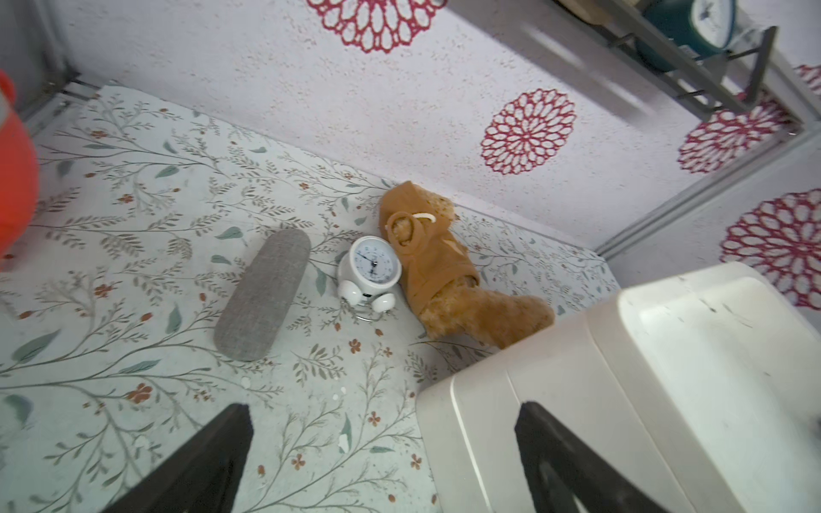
- What is the fingertip distance to the white alarm clock at 371,270?
- 0.282 meters
- What's the camera depth reading for the grey fabric case at 262,292?
- 0.308 meters
- Determine the left-right offset of the brown plush toy at 439,266 from the fingertips.
- right 0.066 meters
- Approach-axis distance from fingertips to the brown plush toy at 439,266, please.
- 0.277 meters
- Exercise: find the lateral displacement from the fingertips to the grey fabric case at 262,292.
- left 0.137 meters
